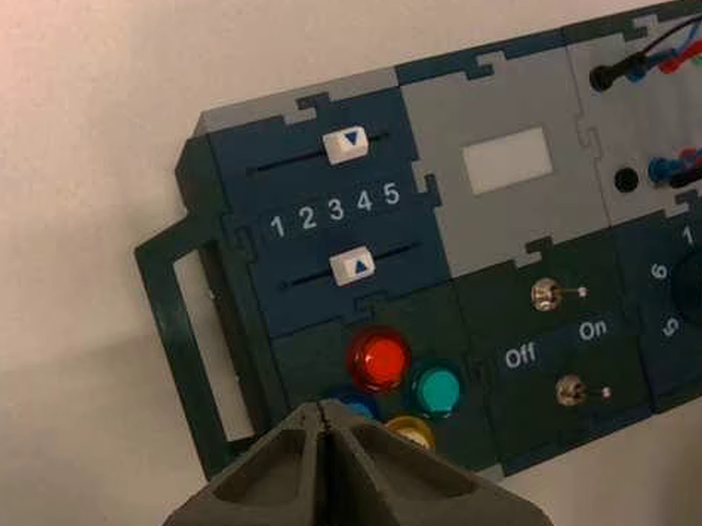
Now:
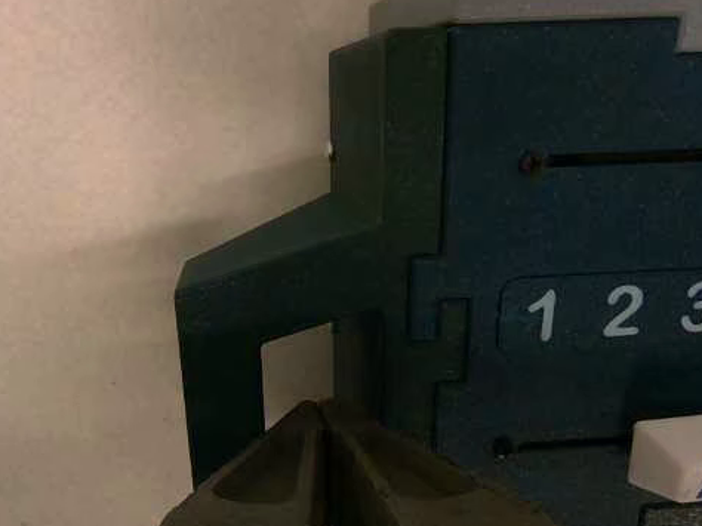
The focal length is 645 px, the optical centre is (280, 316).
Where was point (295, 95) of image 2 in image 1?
[177, 197]
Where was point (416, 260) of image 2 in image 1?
[223, 216]
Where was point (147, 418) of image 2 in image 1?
[105, 374]
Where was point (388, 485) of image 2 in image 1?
on the gripper
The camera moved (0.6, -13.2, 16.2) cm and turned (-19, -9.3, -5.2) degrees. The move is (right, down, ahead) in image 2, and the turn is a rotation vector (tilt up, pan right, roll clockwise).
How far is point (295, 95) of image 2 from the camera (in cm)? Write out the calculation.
Match in image 1: (177, 197)
Lens distortion: small
Without the rotation = (177, 197) rotated by (19, 9.3, 5.2) degrees = (300, -51)
Parallax in y = -51 - 95 = -146 px
Pixels from centre = -51 - 316 = -367 px
Depth = (focal length * move down - pixels from centre * move ahead) / parallax = (645 * (-13.2) - (-367) * 16.2) / (-146) = (-8514 - (-5945.4)) / (-146) = -2568.6 / (-146) = 17.6 cm
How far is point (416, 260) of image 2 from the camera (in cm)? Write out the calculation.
Match in image 1: (223, 216)
Lens distortion: small
Without the rotation = (223, 216) rotated by (19, 9.3, 5.2) degrees = (349, -25)
Parallax in y = -25 - 260 = -285 px
Pixels from centre = -25 - 316 = -341 px
Depth = (focal length * move down - pixels from centre * move ahead) / parallax = (645 * (-13.2) - (-341) * 16.2) / (-285) = (-8514 - (-5524.2)) / (-285) = -2989.8 / (-285) = 10.5 cm
